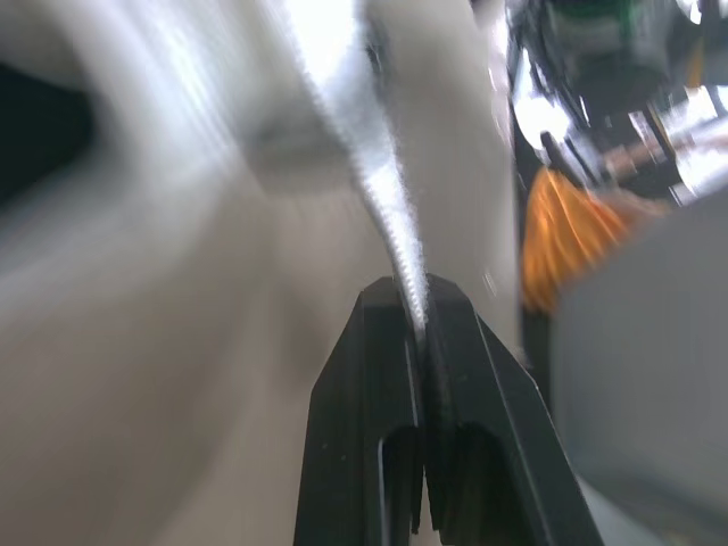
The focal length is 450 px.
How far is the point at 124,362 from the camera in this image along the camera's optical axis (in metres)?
0.086

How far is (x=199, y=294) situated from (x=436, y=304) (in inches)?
2.24

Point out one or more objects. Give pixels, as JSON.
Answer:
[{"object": "white strap", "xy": [387, 172]}]

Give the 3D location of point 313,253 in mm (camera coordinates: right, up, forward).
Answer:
(-15, 5, 128)

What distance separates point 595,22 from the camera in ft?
0.897

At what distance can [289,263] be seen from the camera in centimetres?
12.2

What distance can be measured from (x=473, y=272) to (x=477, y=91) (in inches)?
6.32

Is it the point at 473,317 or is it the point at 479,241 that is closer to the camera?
the point at 473,317

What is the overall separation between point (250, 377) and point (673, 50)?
1.097 ft

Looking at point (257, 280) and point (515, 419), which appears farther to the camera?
point (257, 280)

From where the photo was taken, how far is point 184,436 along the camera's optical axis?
0.089 m

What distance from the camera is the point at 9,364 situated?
72 millimetres

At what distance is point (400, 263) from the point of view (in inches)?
3.08

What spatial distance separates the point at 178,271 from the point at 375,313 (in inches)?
2.04

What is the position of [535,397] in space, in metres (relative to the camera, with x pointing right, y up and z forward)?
(0.024, -0.018, 0.063)

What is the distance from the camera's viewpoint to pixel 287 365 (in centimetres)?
11.2

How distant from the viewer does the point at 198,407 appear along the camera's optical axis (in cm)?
9.3

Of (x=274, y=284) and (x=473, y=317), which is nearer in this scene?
(x=473, y=317)
